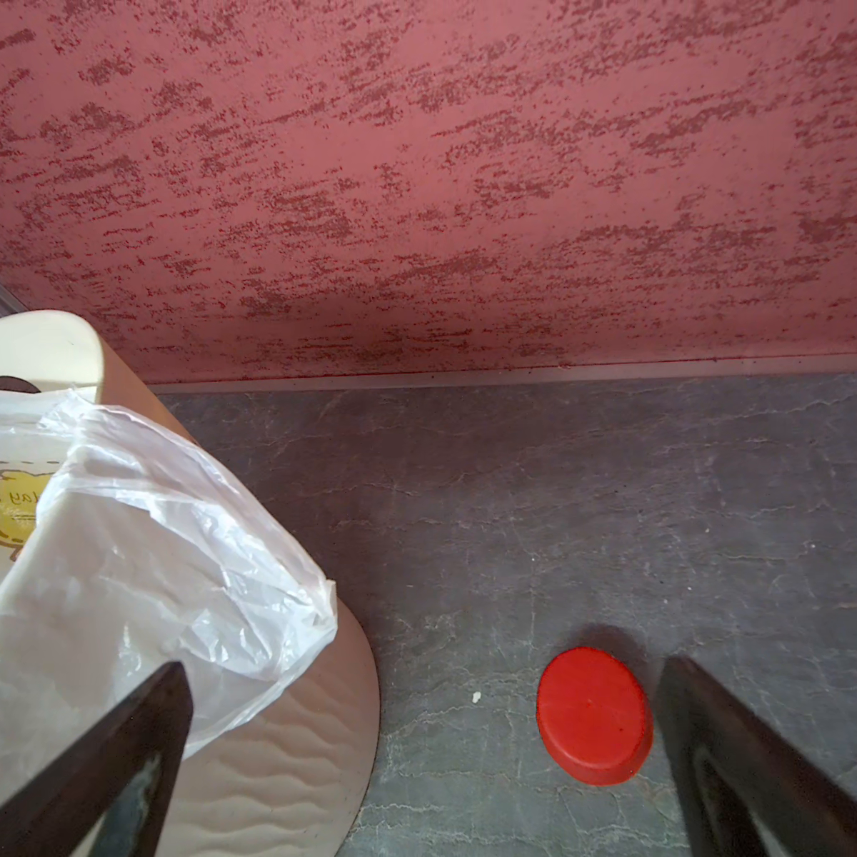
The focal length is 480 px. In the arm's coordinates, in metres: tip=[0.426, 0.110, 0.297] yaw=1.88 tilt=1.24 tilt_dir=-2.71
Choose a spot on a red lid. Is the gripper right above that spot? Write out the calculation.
Red lid: pixel (591, 700)
Spot straight below the gripper: (580, 833)
Error right in the picture ≈ 0.022 m
Error up in the picture ≈ 0.057 m
Picture right, in the arm's axes = (cos(yaw), sin(yaw)) = (cos(1.88), sin(1.88)) = (-0.304, 0.953)
Picture up, in the arm's axes = (-sin(yaw), cos(yaw)) = (-0.953, -0.304)
Move = error right × picture right + error up × picture up = 0.022 × (-0.304, 0.953) + 0.057 × (-0.953, -0.304) = (-0.061, 0.004) m
Target = tip + move = (0.426, 0.110) + (-0.061, 0.004) = (0.365, 0.114) m
Length of the move = √((-0.061)² + 0.004²) = 0.061 m
Lined up (within 0.02 m)? 0.061 ≥ 0.02, so no
